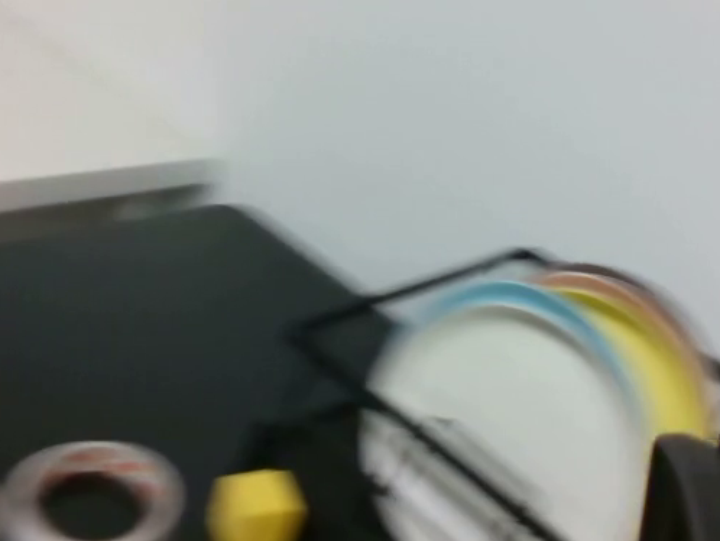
<question>Tell me the distance from the viewpoint to the surface at (406, 15). A rough figure will do. Write numbers in words.</question>
<answer>thirty-one inches</answer>
<question>How far off is the surface at (460, 162) from whoever took this picture? A rough figure will do. Write numbers in words.</question>
<answer>thirty-one inches</answer>
<question>Ranking the surface at (535, 119) and the surface at (195, 119) by distance from the camera, which comes out farther?</question>
<answer>the surface at (195, 119)</answer>
<question>Measure the surface at (86, 116) to the surface at (535, 119), straight line. A rough figure will do. Write numbers in words.</question>
<answer>twenty inches</answer>
<question>Does the surface at (534, 20) sit beyond the 12 inches mark from the camera?</question>
<answer>yes</answer>
<question>How far back from the lens is the surface at (396, 194)? A rough figure will do. Write numbers in words.</question>
<answer>thirty-three inches</answer>
<question>what is distance of the surface at (86, 116) to the camera
A rough figure will do. Write numbers in words.</question>
<answer>thirty-eight inches</answer>
